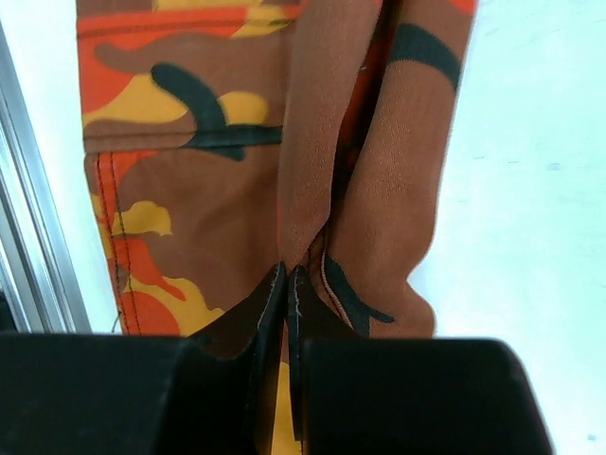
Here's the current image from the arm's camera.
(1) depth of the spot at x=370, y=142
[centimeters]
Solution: About 14.0 centimetres from the camera.
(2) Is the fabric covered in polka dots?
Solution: No, it isn't.
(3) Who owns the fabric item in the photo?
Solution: The photo can't show who owns it.
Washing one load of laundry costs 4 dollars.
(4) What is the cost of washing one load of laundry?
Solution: 4 dollars
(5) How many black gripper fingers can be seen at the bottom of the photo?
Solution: There are two black gripper fingers.
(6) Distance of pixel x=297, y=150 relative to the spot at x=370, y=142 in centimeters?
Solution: They're about 2.8 centimetres apart.
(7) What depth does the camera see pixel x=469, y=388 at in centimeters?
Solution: It's about 3.2 centimetres away.
